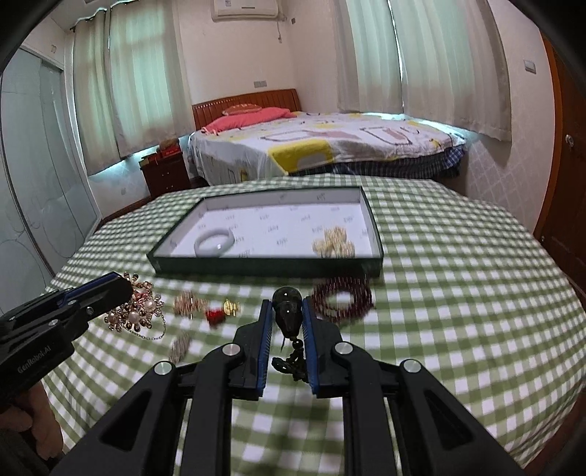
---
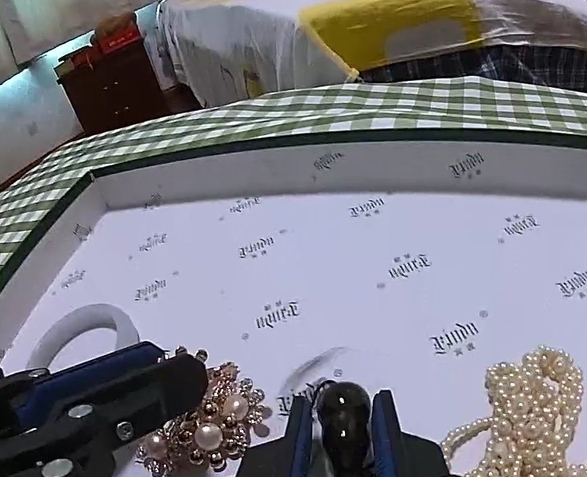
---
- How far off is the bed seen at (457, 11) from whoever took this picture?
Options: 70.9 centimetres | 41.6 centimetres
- 41.6 centimetres
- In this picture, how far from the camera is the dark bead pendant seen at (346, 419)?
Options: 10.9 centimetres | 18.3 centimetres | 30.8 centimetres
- 10.9 centimetres
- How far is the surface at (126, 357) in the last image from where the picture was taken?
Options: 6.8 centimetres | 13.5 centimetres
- 13.5 centimetres
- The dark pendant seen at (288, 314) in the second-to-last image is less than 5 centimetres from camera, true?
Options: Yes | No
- No
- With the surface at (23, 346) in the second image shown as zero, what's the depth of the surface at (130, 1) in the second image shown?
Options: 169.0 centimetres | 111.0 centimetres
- 169.0 centimetres
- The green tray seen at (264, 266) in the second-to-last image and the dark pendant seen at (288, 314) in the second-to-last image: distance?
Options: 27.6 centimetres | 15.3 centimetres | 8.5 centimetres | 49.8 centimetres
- 15.3 centimetres
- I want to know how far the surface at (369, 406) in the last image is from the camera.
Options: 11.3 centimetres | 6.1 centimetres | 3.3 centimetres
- 11.3 centimetres
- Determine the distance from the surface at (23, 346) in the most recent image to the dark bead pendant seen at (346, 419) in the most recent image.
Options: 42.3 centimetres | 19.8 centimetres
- 19.8 centimetres
